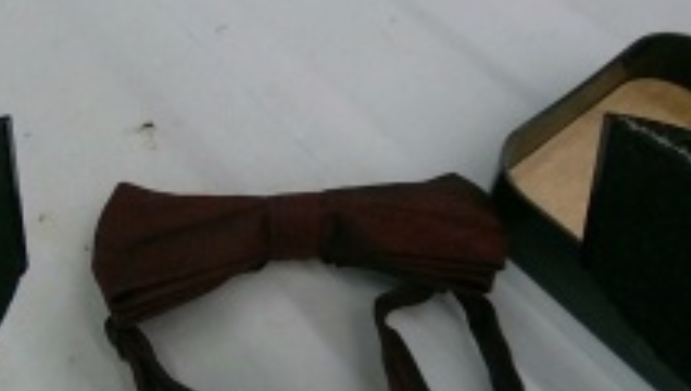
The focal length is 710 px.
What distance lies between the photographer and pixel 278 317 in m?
0.21

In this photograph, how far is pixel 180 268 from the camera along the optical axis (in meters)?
0.20

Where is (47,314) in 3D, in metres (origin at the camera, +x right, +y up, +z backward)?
(-0.090, -0.037, -0.207)

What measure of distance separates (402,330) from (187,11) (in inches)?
6.20

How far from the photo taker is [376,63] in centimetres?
27.6

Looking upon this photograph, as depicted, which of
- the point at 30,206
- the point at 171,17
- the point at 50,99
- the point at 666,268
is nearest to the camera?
the point at 666,268

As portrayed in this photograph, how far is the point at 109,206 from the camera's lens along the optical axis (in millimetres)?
214

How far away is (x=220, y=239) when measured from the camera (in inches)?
8.09

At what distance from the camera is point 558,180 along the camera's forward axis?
0.792 ft

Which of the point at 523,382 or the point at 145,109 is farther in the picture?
the point at 145,109

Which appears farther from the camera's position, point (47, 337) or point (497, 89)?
point (497, 89)

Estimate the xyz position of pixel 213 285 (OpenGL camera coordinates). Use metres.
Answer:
(-0.038, -0.026, -0.204)

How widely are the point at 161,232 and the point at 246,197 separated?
1.11 inches

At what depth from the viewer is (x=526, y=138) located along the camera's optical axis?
0.760 ft

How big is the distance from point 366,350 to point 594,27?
6.50 inches

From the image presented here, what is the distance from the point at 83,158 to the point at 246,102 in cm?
6.3

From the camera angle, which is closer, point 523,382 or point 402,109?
point 523,382

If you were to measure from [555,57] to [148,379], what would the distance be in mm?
191

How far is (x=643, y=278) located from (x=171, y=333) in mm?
146

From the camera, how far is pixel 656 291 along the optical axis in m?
0.10

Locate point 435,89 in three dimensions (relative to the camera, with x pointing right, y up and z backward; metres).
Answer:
(0.032, 0.040, -0.270)

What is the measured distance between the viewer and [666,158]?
0.302ft

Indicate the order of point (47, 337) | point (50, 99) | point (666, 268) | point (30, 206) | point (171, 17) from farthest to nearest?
point (171, 17) > point (50, 99) > point (30, 206) > point (47, 337) > point (666, 268)
